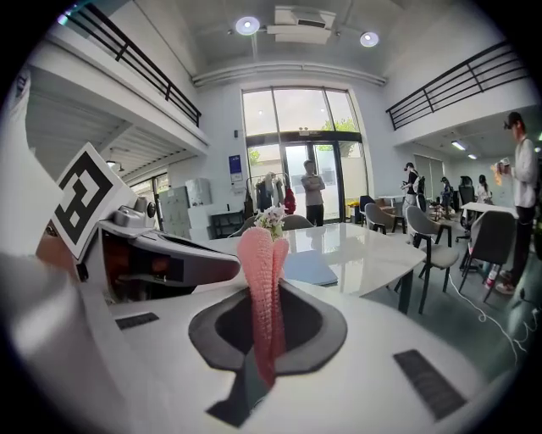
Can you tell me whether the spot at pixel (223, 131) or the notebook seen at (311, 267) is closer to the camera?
The notebook seen at (311, 267)
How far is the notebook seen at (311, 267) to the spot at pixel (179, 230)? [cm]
352.2 centimeters
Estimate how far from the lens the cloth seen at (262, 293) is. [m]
0.079 meters
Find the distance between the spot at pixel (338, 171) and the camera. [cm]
338.8 centimeters
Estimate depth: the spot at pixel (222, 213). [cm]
304.6 centimeters
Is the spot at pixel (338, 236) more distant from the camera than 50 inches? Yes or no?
No
